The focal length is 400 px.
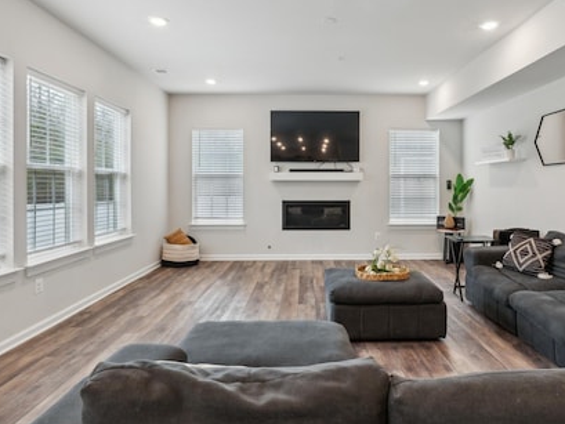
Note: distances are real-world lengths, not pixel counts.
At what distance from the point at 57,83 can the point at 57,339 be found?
2278 mm

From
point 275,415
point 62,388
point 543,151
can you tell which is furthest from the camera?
point 543,151

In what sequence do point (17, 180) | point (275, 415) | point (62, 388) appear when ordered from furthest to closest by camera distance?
point (17, 180) > point (62, 388) > point (275, 415)

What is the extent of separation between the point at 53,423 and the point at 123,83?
4514 millimetres

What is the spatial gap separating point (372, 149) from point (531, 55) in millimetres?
3368

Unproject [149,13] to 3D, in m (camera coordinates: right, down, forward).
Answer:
(-1.15, -1.76, 3.50)

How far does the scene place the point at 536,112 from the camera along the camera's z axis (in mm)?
4162

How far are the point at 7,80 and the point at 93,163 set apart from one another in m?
1.36

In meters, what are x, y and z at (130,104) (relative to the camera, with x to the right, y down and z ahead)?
(-1.95, -1.42, 5.30)

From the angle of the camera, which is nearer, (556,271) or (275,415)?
(275,415)

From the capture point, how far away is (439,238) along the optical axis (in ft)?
21.5

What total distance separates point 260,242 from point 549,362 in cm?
465

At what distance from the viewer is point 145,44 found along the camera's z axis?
4.31 meters

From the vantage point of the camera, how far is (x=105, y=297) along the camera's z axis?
4.81 metres

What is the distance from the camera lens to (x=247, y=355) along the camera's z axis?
2.04m

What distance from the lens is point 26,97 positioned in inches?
136

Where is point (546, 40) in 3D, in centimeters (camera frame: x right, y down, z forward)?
(219, -142, 297)

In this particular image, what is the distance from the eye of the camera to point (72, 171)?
4.28m

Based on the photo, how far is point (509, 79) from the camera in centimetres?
376

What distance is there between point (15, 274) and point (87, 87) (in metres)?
2.01

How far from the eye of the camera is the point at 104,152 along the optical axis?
4862 millimetres

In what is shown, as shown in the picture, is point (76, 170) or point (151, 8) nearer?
point (151, 8)

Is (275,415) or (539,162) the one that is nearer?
(275,415)
